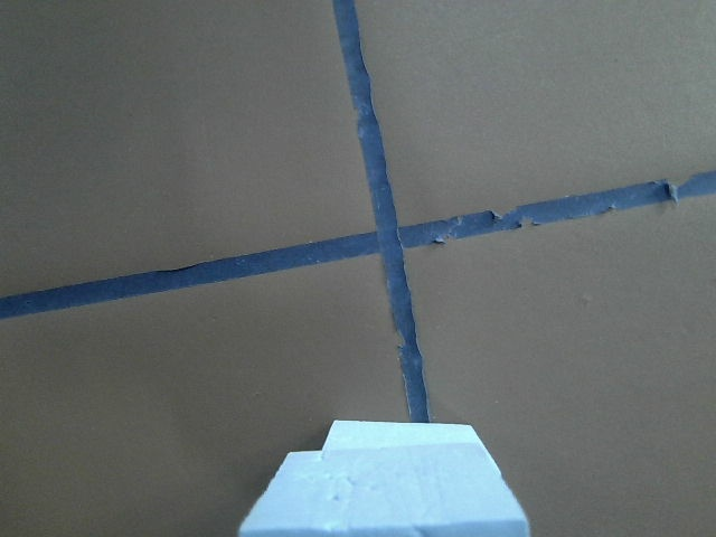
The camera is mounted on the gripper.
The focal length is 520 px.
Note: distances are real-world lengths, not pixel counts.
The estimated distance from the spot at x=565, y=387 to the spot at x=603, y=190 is 8.9 cm.
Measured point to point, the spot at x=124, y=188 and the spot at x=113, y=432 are 10.9 cm apart.
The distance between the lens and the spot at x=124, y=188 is 23.7 cm.
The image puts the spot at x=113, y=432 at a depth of 23.0 cm.
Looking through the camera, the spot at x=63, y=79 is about 24.1 cm away.
